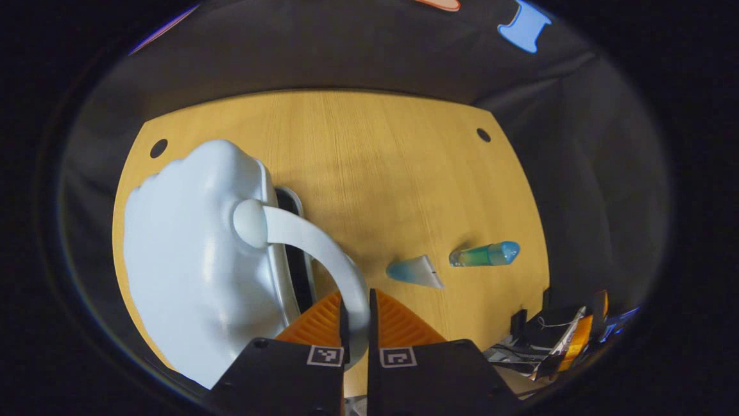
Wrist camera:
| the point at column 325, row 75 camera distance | 36.1 centimetres |
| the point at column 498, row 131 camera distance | 57.3 centimetres |
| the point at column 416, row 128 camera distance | 46.0 centimetres |
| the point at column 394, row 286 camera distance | 32.8 centimetres |
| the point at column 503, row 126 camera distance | 60.7 centimetres |
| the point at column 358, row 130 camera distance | 41.5 centimetres |
